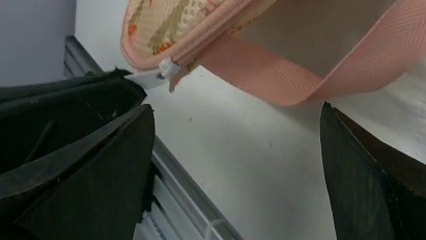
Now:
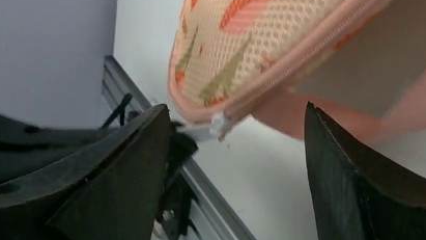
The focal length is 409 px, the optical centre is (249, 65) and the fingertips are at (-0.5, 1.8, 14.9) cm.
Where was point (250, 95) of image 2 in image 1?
[195, 38]
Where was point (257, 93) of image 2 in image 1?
[203, 36]
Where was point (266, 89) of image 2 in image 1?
[211, 32]
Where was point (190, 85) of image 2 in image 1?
[140, 36]
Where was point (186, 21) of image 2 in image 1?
out of view
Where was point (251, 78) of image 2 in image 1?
[196, 21]
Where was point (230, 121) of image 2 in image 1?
[178, 67]
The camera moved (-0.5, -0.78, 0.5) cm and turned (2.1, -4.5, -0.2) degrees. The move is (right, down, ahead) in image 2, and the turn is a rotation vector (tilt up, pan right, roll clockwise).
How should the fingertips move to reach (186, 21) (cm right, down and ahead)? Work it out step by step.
Same point in image 1: out of view, so can't triangulate
Depth by eye ≈ 18.7 cm
Right of the camera = (x − centre x) × depth / focal length = (186 − 249) × 18.7 / 409 = -2.9 cm
Down from the camera = (y − centre y) × depth / focal length = (21 − 65) × 18.7 / 409 = -2.0 cm
From the fingertips = (right, down, depth) − fingertips = (-2.9, -2.0, 18.7) − (-0.5, 1.8, 14.9) = (-2.4, -3.8, 3.8) cm
Between the fingers? no
